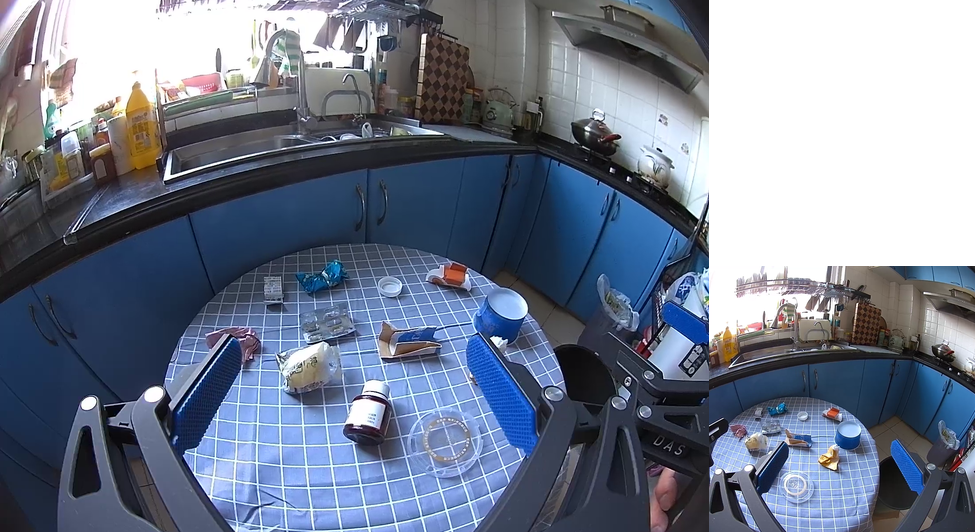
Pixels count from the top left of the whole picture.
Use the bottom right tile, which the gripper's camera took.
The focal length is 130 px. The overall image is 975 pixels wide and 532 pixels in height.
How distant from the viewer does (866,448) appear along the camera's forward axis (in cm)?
35.7

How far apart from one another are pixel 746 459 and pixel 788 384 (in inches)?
15.38

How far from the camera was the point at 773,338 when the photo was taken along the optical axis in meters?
0.814

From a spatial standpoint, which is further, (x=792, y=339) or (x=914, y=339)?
(x=914, y=339)

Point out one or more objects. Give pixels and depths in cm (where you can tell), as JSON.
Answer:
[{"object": "black bin", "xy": [897, 483], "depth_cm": 46.5}, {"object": "clear lid", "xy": [796, 486]}, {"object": "orange packet", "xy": [832, 413], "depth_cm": 44.3}, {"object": "yellow wrapper", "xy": [829, 457], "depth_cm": 30.4}, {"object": "bagged bin", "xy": [944, 444], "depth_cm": 74.3}, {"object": "blue paper cup", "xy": [847, 434], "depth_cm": 33.5}]

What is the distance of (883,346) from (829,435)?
1332 mm

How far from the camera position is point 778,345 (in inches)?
33.56

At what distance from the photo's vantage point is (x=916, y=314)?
117.2cm

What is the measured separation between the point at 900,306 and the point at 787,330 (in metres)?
1.431

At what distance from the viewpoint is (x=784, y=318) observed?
70.6cm

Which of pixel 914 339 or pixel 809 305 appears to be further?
pixel 914 339

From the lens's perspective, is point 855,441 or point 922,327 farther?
point 922,327

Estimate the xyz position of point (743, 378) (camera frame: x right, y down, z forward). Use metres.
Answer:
(-0.422, -0.093, 0.416)

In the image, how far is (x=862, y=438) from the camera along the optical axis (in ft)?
1.283

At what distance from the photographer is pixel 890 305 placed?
122.1 centimetres

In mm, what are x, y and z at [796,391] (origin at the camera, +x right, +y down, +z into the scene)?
(-227, -38, 602)

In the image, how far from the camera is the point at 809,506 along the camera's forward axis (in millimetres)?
194

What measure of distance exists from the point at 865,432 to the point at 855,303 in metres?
1.252
